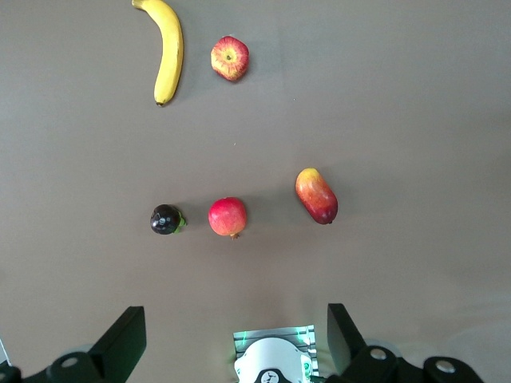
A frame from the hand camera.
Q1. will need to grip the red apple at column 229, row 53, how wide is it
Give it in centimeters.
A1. For the red apple at column 229, row 53, the width is 6.7 cm.

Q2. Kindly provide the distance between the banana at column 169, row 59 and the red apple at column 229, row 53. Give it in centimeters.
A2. The segment joining the banana at column 169, row 59 and the red apple at column 229, row 53 has a length of 11.7 cm.

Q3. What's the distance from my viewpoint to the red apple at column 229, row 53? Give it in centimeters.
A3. Measured from the camera, the red apple at column 229, row 53 is 53.9 cm away.

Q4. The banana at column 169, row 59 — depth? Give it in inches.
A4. Relative to the camera, the banana at column 169, row 59 sits at a depth of 22.4 in.

